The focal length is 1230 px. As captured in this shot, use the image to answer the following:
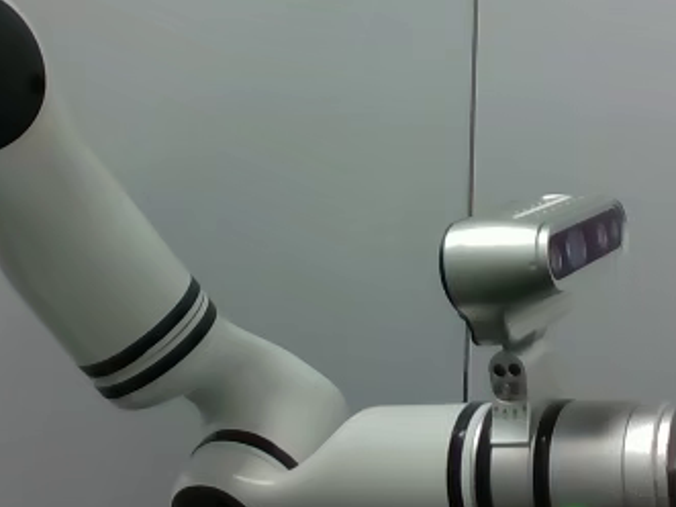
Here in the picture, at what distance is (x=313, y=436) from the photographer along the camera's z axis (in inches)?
20.22

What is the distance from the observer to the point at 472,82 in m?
0.765

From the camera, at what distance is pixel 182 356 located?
49.2cm

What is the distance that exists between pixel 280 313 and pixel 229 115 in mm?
127

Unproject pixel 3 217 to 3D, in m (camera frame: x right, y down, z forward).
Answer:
(-0.120, -0.013, 0.449)

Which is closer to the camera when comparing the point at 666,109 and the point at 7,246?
the point at 7,246

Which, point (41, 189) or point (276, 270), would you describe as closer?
point (41, 189)

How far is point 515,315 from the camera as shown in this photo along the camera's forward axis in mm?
457

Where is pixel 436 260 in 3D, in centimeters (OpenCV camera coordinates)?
(6.2, 0.5, 77.4)

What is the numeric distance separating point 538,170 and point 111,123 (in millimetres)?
266

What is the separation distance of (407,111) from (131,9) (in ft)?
0.585

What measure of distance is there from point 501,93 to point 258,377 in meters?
0.323

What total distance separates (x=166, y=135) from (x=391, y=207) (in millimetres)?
145

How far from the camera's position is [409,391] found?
2.559 ft

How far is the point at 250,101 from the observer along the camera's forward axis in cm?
75.6

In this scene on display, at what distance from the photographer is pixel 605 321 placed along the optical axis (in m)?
0.787

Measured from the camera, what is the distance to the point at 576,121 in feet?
2.537

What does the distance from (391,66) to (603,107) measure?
0.449 ft

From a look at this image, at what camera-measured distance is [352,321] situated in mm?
773

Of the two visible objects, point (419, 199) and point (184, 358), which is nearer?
point (184, 358)

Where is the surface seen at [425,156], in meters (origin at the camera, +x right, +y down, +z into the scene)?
(0.055, -0.061, 0.768)
